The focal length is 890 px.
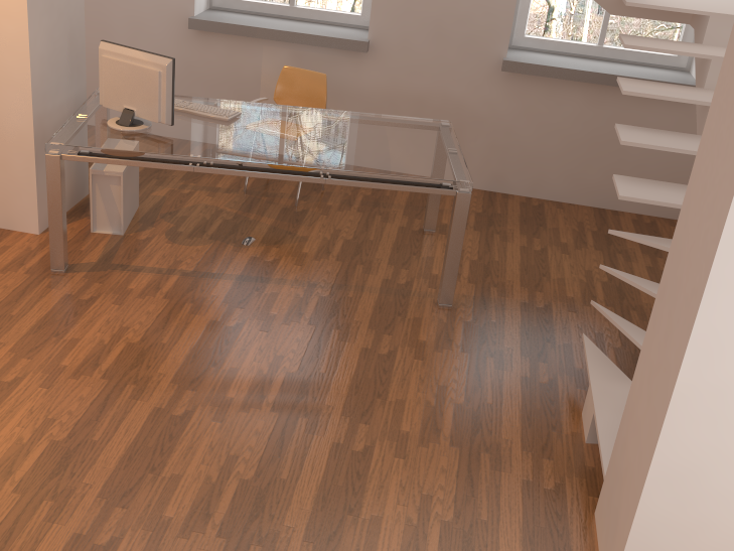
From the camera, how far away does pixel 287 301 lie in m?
4.87

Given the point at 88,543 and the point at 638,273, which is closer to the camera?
the point at 88,543

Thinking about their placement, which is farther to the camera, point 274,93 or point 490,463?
point 274,93

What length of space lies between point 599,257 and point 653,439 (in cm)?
308

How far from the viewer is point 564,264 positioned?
571cm

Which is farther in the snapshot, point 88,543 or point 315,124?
point 315,124

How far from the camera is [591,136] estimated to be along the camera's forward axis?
644 centimetres

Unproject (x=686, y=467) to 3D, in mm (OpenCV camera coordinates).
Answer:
(1001, 603, 2881)

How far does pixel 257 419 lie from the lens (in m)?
3.90

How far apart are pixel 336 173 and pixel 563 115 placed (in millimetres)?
2426

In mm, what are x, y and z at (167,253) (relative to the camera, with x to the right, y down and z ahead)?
(-1179, -131, 5226)

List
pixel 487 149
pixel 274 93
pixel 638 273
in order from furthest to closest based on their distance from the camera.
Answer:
pixel 487 149
pixel 274 93
pixel 638 273

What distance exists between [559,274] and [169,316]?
7.95 feet

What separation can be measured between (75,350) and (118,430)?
0.67 meters

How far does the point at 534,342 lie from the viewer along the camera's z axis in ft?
15.7

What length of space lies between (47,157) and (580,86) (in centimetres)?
367

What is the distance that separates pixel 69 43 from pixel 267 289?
1.92 meters

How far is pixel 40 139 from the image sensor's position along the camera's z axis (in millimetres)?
5063

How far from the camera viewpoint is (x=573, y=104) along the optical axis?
6364mm

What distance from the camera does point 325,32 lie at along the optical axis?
21.1 feet

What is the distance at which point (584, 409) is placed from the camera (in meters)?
4.19

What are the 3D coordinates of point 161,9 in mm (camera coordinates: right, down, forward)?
(-1522, -1970, 6496)

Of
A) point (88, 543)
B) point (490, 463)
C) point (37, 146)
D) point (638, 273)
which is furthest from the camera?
point (638, 273)
